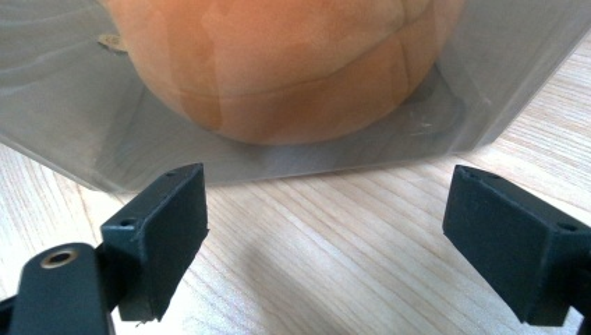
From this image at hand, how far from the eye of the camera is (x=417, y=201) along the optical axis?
0.118 m

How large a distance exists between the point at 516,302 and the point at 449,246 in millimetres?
41

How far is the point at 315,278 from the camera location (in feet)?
0.353

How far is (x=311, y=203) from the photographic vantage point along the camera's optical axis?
124mm

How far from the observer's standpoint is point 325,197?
12.5 cm

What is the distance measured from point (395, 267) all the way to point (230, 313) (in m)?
0.060

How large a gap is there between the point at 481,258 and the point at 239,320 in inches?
3.06

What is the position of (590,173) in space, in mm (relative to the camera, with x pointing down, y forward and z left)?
(2, 114, -112)

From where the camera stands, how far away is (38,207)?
0.145 meters

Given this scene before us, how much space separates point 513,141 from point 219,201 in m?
0.127

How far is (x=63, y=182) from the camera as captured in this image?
0.152m

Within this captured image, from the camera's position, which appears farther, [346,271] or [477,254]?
[346,271]

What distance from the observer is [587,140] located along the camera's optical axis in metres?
0.122

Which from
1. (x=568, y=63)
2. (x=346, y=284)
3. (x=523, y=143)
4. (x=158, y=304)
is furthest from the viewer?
(x=568, y=63)

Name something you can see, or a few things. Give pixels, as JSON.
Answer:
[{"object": "orange toy", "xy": [279, 63]}]

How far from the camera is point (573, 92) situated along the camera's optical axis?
0.136 meters

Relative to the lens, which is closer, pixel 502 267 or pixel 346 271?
pixel 502 267

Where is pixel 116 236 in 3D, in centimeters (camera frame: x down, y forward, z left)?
(1.4, 5.9, 3.5)
